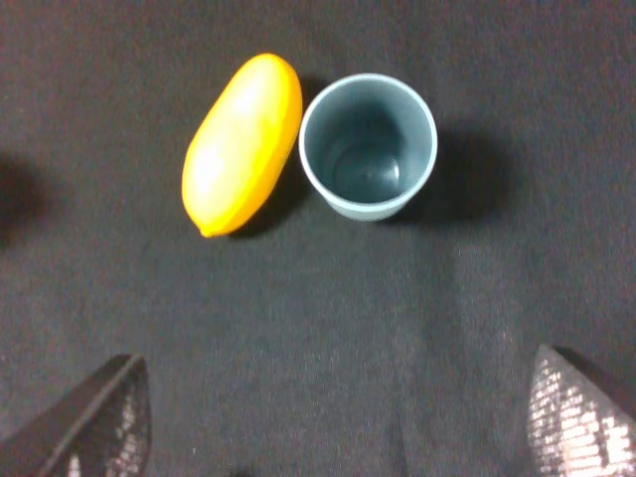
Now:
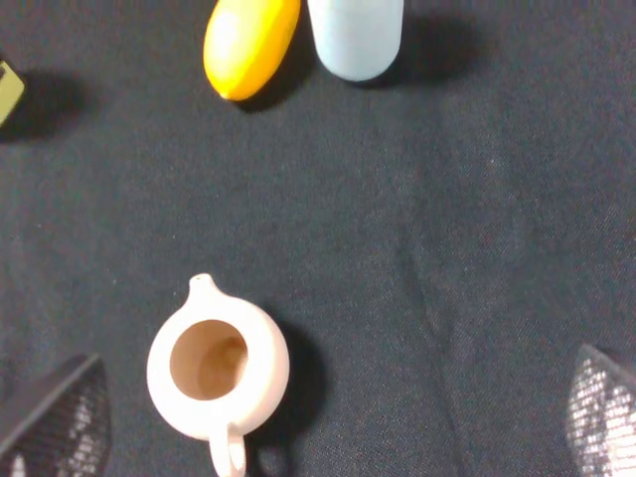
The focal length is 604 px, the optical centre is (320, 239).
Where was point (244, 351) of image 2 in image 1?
out of view
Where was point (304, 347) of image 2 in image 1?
out of view
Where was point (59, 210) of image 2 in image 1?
[23, 339]
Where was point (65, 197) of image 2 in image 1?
[28, 324]
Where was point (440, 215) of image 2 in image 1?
[438, 392]
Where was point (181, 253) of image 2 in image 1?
[156, 406]
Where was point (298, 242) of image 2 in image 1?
[282, 407]
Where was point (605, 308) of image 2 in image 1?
out of view
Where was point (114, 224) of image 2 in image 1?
[84, 363]
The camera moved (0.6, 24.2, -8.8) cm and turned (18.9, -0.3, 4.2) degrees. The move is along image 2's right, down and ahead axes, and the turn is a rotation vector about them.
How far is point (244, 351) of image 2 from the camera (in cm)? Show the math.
In image 1: out of view, so can't triangulate
Estimated depth ~ 41.3 cm
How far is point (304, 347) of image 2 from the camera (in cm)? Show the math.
In image 1: out of view, so can't triangulate
Estimated depth ~ 41.5 cm
